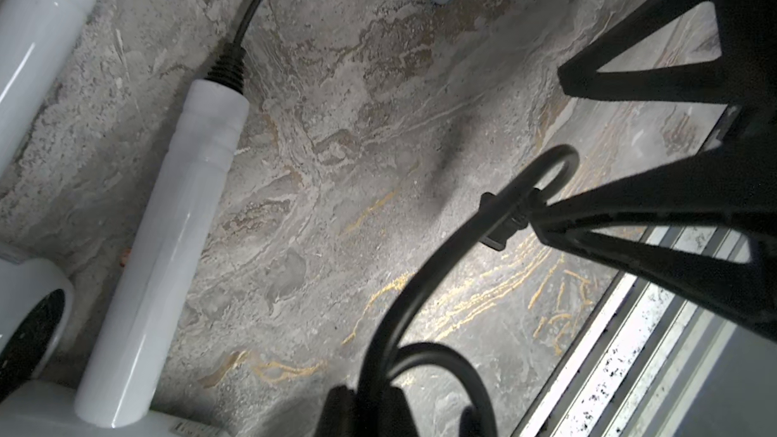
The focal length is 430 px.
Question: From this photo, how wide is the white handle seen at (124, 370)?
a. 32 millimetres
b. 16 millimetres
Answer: a

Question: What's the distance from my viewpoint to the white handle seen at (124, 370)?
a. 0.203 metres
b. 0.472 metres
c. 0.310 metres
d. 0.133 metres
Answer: a

